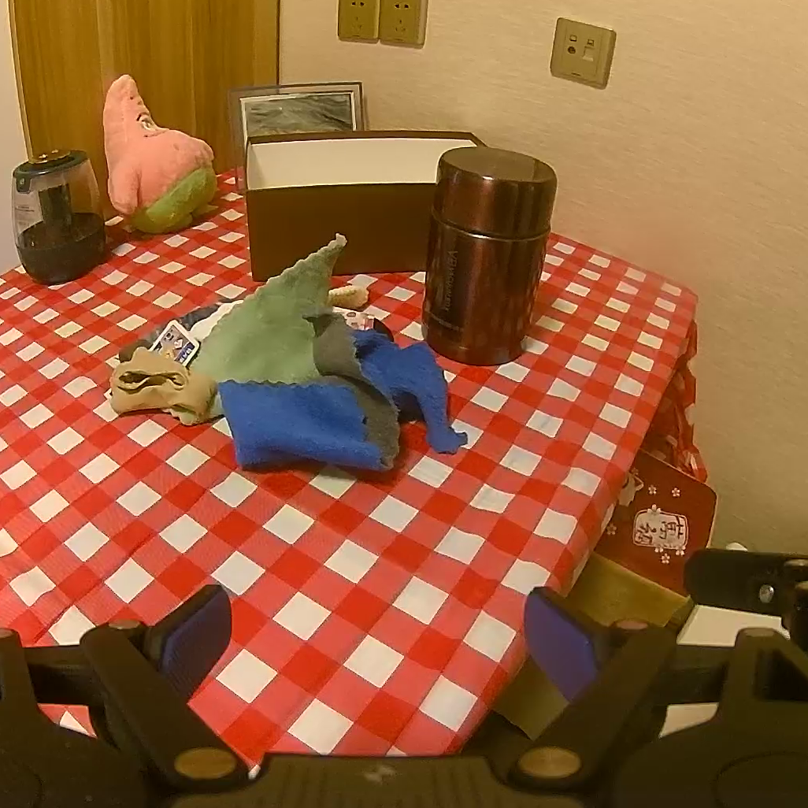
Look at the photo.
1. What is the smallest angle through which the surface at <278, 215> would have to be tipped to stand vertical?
about 3°
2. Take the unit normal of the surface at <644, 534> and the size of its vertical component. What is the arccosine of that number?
about 4°
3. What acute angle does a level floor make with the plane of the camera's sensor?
about 52°
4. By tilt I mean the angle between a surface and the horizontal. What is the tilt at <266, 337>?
about 51°
